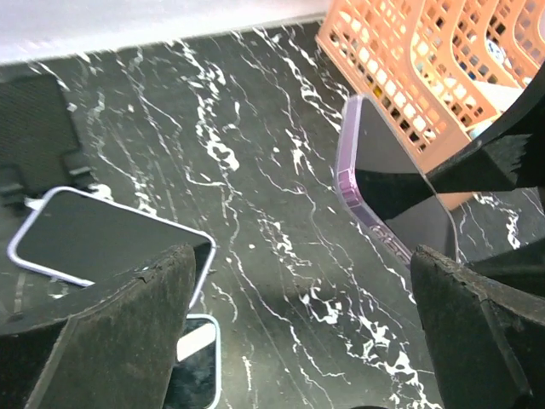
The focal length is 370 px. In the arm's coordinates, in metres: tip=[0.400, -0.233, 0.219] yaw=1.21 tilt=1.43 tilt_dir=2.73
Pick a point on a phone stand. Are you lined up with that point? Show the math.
Phone stand: at (12, 111)
Spot straight below the gripper: (227, 345)
Gap right in the image ≈ -0.188 m
Gap up in the image ≈ 0.143 m
Image right, in the arm's axes = (cos(yaw), sin(yaw)) = (cos(1.21), sin(1.21)) = (0.353, 0.936)
Image up, in the arm's axes = (-sin(yaw), cos(yaw)) = (-0.936, 0.353)
Move = gap right * image right + gap up * image up = -0.188 * (0.353, 0.936) + 0.143 * (-0.936, 0.353) = (-0.200, -0.125) m
Goal = tip + move = (0.400, -0.233) + (-0.200, -0.125) = (0.200, -0.358) m
Distance to move = sqrt((-0.200)^2 + (-0.125)^2) = 0.236 m
Lined up (within 0.02 m)? 0.236 >= 0.02, so no
